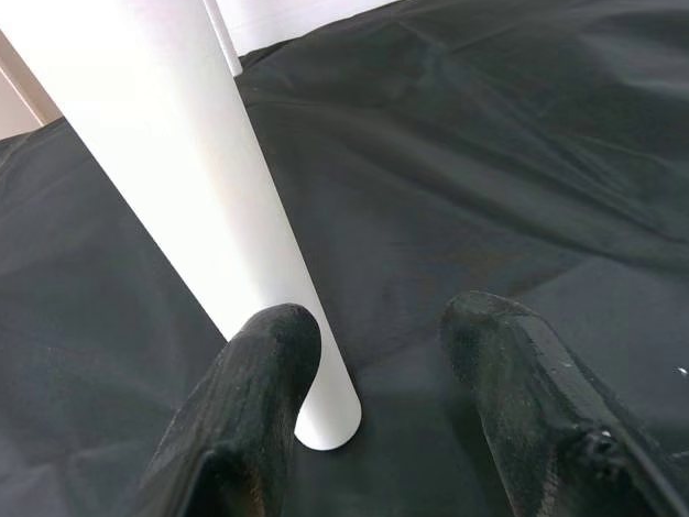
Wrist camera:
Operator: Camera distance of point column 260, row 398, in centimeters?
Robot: 6.6 centimetres.
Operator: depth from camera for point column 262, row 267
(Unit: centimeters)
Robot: 10.6 centimetres.
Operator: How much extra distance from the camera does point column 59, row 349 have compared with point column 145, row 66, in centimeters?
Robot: 9.6 centimetres.
